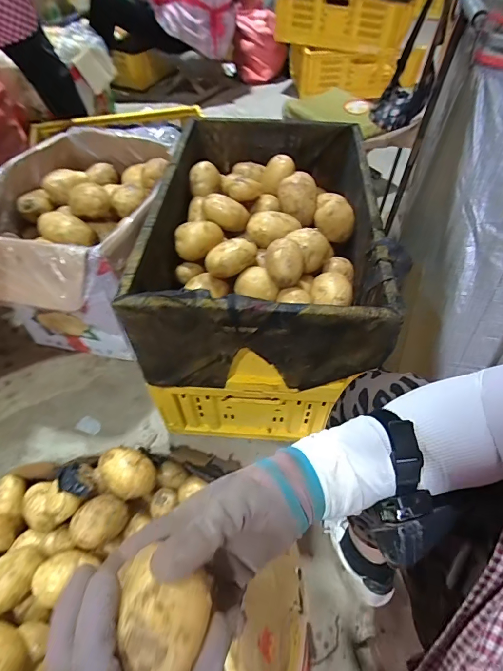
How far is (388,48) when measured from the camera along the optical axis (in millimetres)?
1704

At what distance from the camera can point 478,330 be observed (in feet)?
1.930

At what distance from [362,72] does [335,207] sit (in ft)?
5.229

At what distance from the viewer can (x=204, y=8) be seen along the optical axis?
1.733 metres

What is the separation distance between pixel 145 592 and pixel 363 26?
6.827 feet

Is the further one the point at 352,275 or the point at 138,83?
the point at 138,83

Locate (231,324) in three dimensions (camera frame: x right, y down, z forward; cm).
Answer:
(-3.0, -1.6, 55.1)

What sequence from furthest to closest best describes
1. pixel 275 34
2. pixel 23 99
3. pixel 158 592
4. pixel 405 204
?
pixel 275 34 → pixel 23 99 → pixel 405 204 → pixel 158 592

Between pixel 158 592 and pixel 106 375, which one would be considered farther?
pixel 106 375

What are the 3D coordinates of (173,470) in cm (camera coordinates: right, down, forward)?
(-14.4, 24.9, 69.1)

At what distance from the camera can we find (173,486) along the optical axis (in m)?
0.684

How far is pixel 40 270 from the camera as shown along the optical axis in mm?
712

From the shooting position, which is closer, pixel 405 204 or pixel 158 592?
pixel 158 592

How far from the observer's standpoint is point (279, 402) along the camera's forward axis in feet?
2.362

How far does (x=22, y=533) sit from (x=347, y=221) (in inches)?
32.83

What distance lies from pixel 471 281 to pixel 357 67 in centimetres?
176.5

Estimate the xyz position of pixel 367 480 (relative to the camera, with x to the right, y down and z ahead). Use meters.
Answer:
(0.095, 0.118, 0.306)

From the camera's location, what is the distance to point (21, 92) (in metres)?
1.548

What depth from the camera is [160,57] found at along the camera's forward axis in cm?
191.6

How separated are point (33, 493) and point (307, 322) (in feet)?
1.963

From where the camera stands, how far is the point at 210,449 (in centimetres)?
86.3

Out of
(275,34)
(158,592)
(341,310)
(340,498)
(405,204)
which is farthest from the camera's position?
(275,34)

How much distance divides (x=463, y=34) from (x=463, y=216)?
203mm
